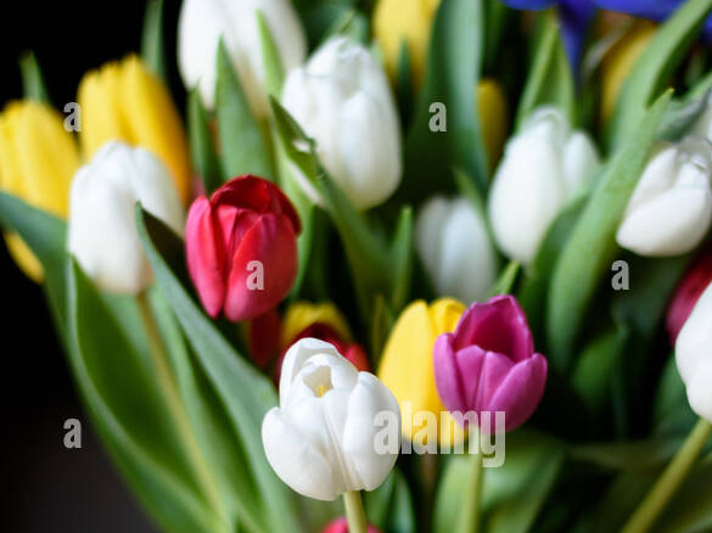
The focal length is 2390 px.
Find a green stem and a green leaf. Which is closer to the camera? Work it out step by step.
Green stem: at (180, 410), depth ≈ 80.0 cm
Green leaf: at (594, 236), depth ≈ 72.0 cm
Comparison: 72.0 < 80.0
Closer to the camera: green leaf
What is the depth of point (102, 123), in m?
0.758
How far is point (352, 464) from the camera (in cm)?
67.1
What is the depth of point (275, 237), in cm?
68.8
